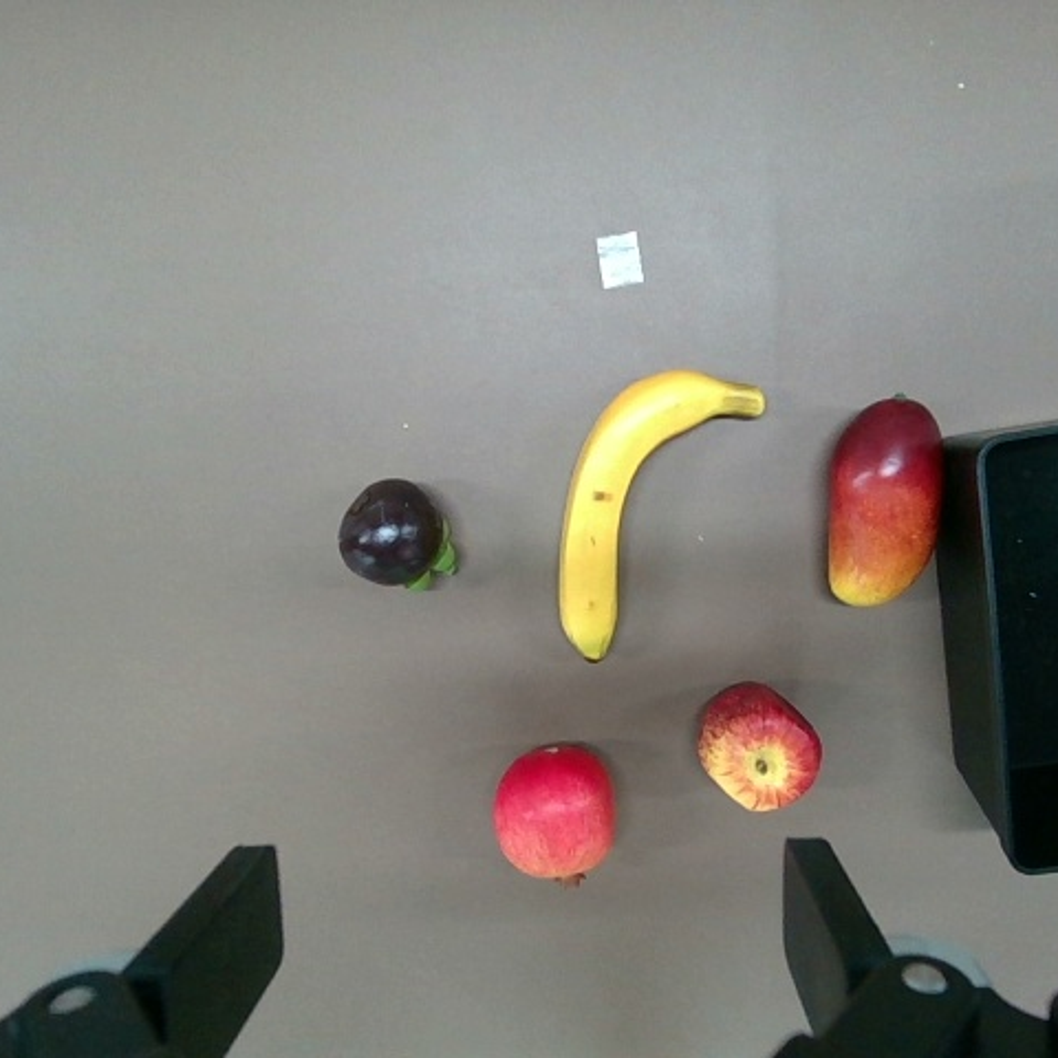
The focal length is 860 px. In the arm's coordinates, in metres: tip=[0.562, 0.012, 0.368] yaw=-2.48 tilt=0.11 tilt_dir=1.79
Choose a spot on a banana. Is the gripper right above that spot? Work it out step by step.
Banana: at (668, 402)
Going straight down, the gripper lands at: (601, 536)
Gap right in the image ≈ 0.040 m
Gap up in the image ≈ 0.077 m
Image right, in the arm's axes = (cos(yaw), sin(yaw)) = (cos(-2.48), sin(-2.48)) = (-0.789, -0.614)
Image up, in the arm's axes = (-sin(yaw), cos(yaw)) = (0.614, -0.789)
Move = gap right × image right + gap up × image up = 0.040 × (-0.789, -0.614) + 0.077 × (0.614, -0.789) = (0.016, -0.085) m
Goal = tip + move = (0.562, 0.012) + (0.016, -0.085) = (0.578, -0.073) m
Distance to move = √(0.016² + (-0.085)²) = 0.086 m
Lined up (within 0.02 m)? 0.086 ≥ 0.02, so no
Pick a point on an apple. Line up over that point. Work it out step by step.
Apple: at (757, 748)
Going straight down, the gripper lands at: (601, 536)
Gap right in the image ≈ 0.089 m
Gap up in the image ≈ -0.119 m
Image right, in the arm's axes = (cos(yaw), sin(yaw)) = (cos(-2.48), sin(-2.48)) = (-0.789, -0.614)
Image up, in the arm's axes = (-sin(yaw), cos(yaw)) = (0.614, -0.789)
Move = gap right × image right + gap up × image up = 0.089 × (-0.789, -0.614) + (-0.119) × (0.614, -0.789) = (-0.143, 0.039) m
Goal = tip + move = (0.562, 0.012) + (-0.143, 0.039) = (0.419, 0.051) m
Distance to move = √((-0.143)² + 0.039²) = 0.148 m
Lined up before moving (within 0.02 m)? 0.148 ≥ 0.02, so no
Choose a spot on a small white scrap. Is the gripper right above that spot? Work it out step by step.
Small white scrap: at (620, 263)
Going straight down, the gripper lands at: (601, 536)
Gap right in the image ≈ 0.012 m
Gap up in the image ≈ 0.158 m
Image right, in the arm's axes = (cos(yaw), sin(yaw)) = (cos(-2.48), sin(-2.48)) = (-0.789, -0.614)
Image up, in the arm's axes = (-sin(yaw), cos(yaw)) = (0.614, -0.789)
Move = gap right × image right + gap up × image up = 0.012 × (-0.789, -0.614) + 0.158 × (0.614, -0.789) = (0.088, -0.132) m
Goal = tip + move = (0.562, 0.012) + (0.088, -0.132) = (0.650, -0.120) m
Distance to move = √(0.088² + (-0.132)²) = 0.159 m
Lined up (within 0.02 m)? 0.159 ≥ 0.02, so no
